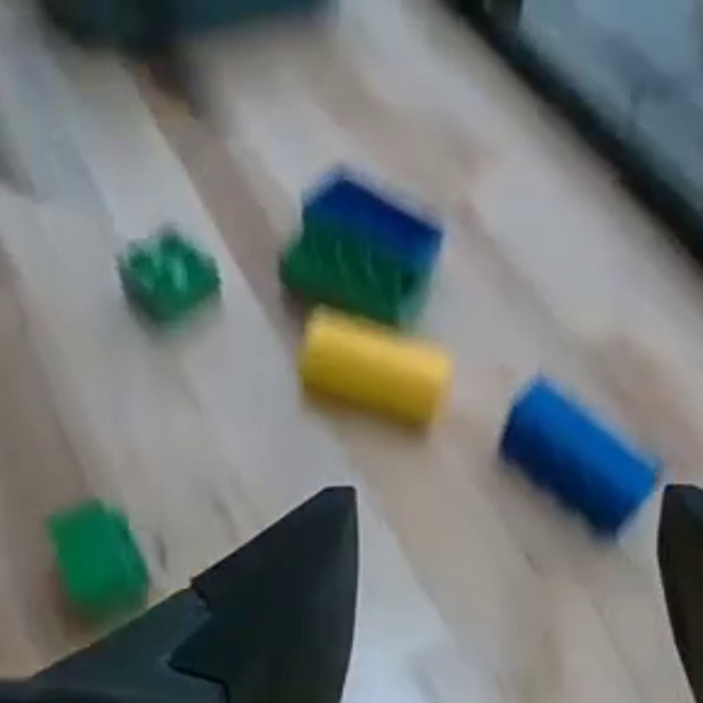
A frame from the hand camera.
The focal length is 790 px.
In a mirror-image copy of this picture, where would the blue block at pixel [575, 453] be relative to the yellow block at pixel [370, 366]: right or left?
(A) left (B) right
A
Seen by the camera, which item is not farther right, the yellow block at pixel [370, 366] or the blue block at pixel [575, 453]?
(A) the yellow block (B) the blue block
A
